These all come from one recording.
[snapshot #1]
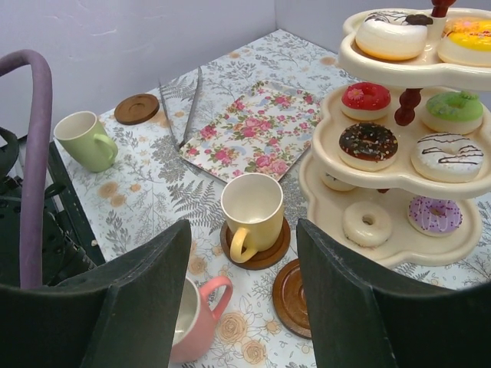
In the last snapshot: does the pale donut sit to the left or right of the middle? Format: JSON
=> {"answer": "right"}
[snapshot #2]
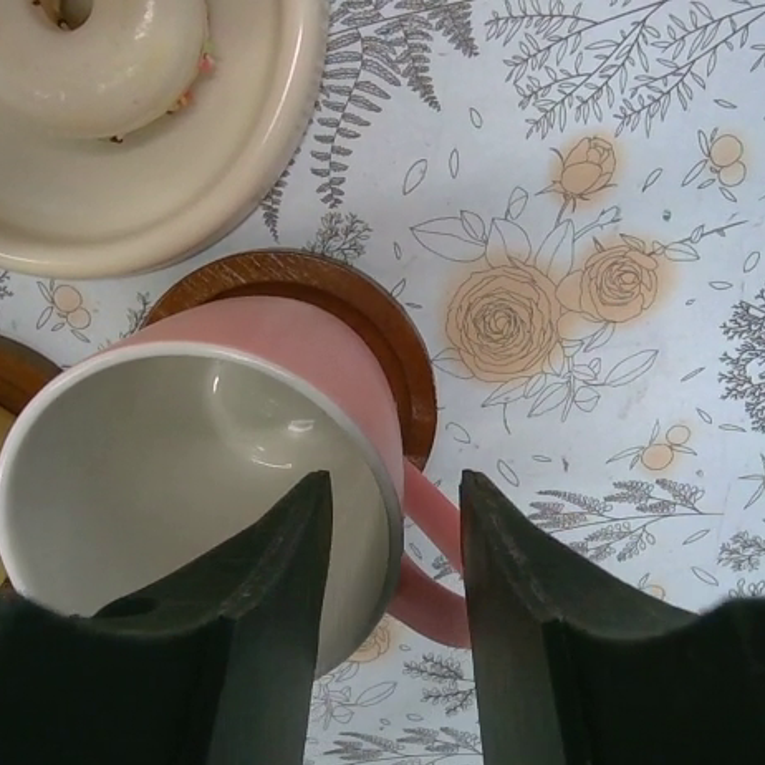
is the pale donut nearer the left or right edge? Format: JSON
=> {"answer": "left"}
